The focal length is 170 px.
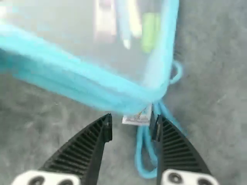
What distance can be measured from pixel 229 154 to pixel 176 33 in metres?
0.147

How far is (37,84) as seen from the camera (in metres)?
0.172

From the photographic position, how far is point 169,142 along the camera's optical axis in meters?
0.102

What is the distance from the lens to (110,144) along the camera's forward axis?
174 millimetres

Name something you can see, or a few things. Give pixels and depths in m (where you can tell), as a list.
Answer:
- tag [136, 117]: 0.172 m
- teal pull cord [143, 154]

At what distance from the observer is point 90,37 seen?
18.8 centimetres

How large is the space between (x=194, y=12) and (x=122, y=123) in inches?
6.42

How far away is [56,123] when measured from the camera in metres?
0.171

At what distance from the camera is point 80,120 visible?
0.571 ft

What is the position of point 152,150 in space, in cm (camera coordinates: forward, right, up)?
(17.5, 2.5, -5.8)

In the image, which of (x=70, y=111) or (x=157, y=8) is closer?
(x=70, y=111)

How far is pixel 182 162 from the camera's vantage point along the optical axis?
87mm

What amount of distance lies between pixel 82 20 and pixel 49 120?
0.112m

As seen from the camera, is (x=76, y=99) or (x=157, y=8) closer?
(x=76, y=99)

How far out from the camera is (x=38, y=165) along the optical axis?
16.5 cm

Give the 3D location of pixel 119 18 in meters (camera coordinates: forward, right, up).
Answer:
(0.196, -0.009, 0.084)

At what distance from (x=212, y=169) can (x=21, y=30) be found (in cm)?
24.7
